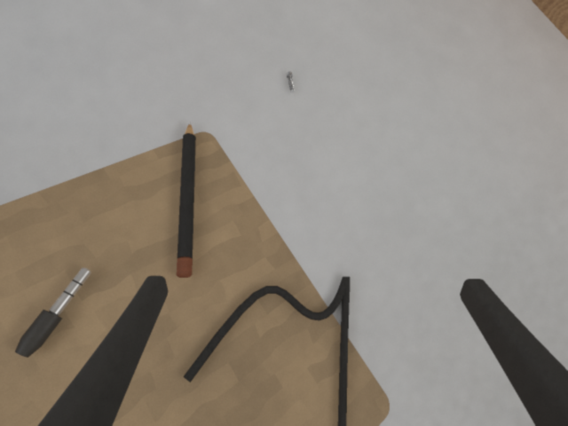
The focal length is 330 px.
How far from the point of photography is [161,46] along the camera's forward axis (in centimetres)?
29.7

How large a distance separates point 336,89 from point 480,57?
247 millimetres

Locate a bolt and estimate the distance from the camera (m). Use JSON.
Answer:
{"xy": [290, 81], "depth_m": 0.319}

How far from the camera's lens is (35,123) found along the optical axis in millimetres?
237

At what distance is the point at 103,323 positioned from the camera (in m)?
0.202

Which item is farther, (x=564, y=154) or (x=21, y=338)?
(x=564, y=154)

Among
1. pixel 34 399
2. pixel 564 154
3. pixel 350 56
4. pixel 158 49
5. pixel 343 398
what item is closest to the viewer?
pixel 34 399

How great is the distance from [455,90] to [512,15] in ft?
0.824

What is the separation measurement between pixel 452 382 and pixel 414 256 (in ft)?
0.330

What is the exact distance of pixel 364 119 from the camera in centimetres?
33.5

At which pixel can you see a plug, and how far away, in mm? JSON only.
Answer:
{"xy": [50, 319], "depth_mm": 186}

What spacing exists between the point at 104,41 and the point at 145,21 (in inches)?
1.76

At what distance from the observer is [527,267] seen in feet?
1.052

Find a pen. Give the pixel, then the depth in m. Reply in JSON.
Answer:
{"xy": [186, 205], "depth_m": 0.235}

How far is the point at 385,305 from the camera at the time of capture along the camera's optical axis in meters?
0.262

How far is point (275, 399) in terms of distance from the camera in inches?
8.38

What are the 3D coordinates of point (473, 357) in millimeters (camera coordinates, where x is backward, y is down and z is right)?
(-266, 117, 154)

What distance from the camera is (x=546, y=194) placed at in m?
0.371

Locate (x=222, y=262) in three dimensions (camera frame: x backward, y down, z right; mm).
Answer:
(-237, 36, -45)

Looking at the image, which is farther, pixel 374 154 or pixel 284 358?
pixel 374 154
